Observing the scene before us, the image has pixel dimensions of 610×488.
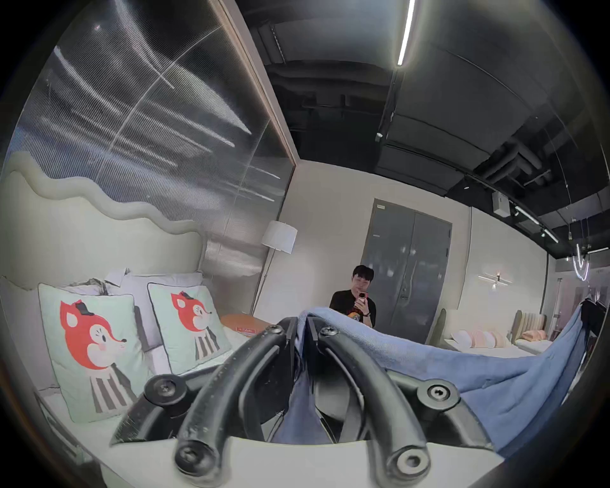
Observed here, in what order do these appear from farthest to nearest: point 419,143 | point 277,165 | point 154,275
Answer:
point 277,165, point 419,143, point 154,275

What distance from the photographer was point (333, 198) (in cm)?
273.1

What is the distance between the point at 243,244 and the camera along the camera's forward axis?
1930 mm

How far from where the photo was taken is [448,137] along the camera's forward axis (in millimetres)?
1342

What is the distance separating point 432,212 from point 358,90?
7.153 ft

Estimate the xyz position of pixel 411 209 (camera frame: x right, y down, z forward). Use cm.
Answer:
(168.1, -54.2, 251.4)

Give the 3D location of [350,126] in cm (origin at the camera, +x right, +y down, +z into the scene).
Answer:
(85.1, -218.3, 285.5)

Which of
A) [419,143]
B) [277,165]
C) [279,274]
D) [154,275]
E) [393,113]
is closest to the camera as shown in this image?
[154,275]

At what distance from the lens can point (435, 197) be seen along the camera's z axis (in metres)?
2.465

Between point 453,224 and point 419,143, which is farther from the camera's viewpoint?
point 453,224

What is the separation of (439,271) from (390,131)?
2165mm

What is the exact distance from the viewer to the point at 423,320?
2.261 meters

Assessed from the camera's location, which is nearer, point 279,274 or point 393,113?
point 393,113

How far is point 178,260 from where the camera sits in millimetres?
985

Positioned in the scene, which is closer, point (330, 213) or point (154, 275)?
point (154, 275)

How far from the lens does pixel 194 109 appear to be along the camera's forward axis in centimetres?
81.0

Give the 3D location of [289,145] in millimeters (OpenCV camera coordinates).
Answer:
(-231, -1421, 2348)

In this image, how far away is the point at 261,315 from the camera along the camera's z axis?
2.591m

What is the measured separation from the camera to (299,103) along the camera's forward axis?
8.552 feet

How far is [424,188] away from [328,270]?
6.850 ft

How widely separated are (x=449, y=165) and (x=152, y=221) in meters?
3.034

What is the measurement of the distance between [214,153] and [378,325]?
2.877 m

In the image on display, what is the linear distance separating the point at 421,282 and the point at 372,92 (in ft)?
9.311
